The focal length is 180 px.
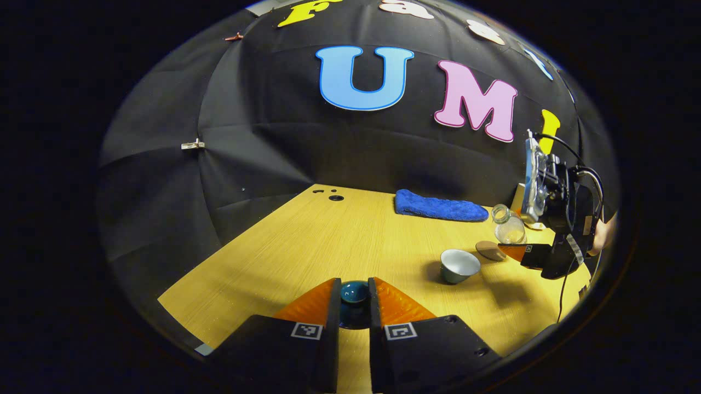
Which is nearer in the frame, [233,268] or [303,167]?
[233,268]

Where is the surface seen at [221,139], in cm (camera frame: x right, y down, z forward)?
(-52.5, -27.5, 51.1)

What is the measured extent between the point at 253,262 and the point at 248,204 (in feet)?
1.678

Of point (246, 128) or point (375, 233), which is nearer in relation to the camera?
point (375, 233)

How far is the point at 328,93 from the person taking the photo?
50.0 cm

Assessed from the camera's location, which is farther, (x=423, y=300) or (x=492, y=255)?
(x=492, y=255)

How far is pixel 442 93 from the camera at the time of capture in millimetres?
446

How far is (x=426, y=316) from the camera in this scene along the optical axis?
76 mm

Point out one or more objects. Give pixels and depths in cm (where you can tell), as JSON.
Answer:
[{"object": "uncovered teacup", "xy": [460, 265], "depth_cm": 26.4}, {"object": "clear water bottle", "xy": [508, 225]}, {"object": "folded blue towel", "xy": [441, 208], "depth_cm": 59.0}, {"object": "brown coaster", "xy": [489, 250], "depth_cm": 34.5}, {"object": "wooden table", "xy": [328, 240], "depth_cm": 38.9}, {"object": "dark teal teacup lid", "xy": [354, 293], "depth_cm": 12.0}]

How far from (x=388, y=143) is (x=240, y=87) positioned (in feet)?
2.222

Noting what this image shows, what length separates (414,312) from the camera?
0.083 meters

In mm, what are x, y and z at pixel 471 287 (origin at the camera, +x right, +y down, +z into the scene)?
(216, 181, 237)

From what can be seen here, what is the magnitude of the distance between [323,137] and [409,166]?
346 millimetres

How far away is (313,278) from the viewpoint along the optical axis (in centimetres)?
26.6

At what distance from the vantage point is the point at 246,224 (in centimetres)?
69.6

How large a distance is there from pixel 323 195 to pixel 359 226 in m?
0.275

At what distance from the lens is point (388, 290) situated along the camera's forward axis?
0.117 metres

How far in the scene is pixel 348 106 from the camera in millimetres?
527
